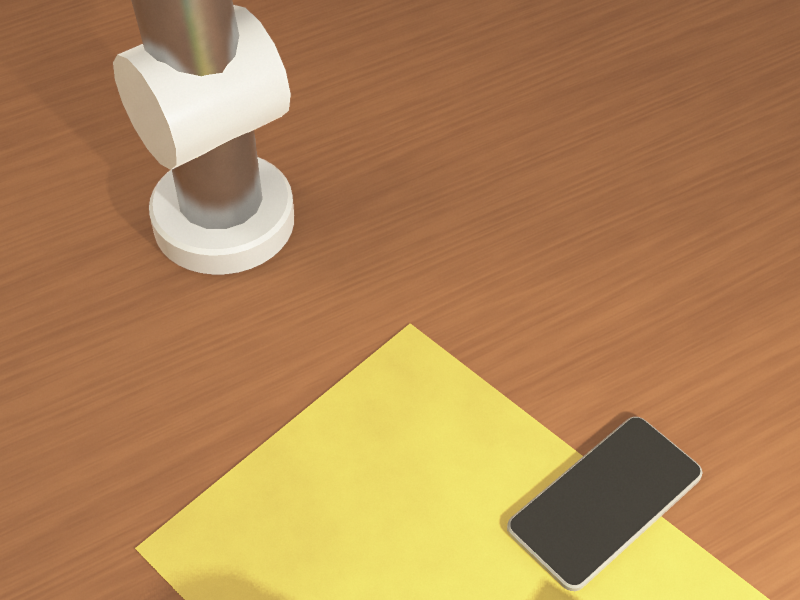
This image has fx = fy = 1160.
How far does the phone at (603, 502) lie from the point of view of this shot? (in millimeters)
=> 923 millimetres.
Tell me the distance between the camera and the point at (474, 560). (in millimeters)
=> 899 millimetres.
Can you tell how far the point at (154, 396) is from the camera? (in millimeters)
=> 995 millimetres.
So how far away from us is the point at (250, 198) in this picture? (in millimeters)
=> 1062 millimetres.
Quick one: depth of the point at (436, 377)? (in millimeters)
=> 1007 millimetres.
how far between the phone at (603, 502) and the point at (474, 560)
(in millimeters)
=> 115 millimetres.
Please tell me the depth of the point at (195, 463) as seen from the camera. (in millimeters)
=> 953 millimetres.
